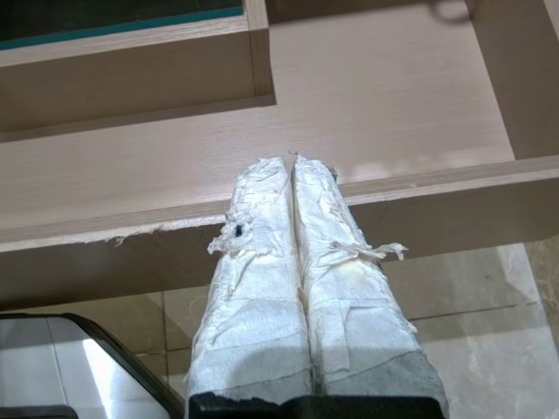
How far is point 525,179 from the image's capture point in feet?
1.032

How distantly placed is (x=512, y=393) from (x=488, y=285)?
15.5 centimetres

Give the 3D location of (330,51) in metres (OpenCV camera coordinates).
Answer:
(0.058, -0.186, 0.547)

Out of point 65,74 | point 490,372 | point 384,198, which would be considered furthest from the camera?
point 490,372

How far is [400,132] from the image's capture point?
52.2 cm

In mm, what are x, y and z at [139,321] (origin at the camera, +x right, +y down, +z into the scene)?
(-214, 170, 702)

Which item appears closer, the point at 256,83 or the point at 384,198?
the point at 384,198

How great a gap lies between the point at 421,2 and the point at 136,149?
1.247 ft

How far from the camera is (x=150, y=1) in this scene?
0.588 m

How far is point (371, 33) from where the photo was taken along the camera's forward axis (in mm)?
553

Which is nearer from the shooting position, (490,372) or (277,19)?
(277,19)

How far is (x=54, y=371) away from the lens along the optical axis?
0.459 meters

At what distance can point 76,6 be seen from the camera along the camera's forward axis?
0.587 m

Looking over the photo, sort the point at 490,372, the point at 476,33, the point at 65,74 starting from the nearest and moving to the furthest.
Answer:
the point at 65,74 < the point at 476,33 < the point at 490,372

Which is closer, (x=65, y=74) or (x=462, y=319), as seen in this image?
(x=65, y=74)

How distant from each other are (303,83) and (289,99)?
25 millimetres

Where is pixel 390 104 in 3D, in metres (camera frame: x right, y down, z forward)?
(0.123, -0.118, 0.530)

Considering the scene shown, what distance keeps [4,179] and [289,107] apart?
332 millimetres

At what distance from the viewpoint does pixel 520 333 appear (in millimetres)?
713

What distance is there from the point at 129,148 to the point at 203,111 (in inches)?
3.70

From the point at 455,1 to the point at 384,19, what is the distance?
88 mm

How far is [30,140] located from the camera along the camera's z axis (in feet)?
1.691

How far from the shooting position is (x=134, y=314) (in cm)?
70.4
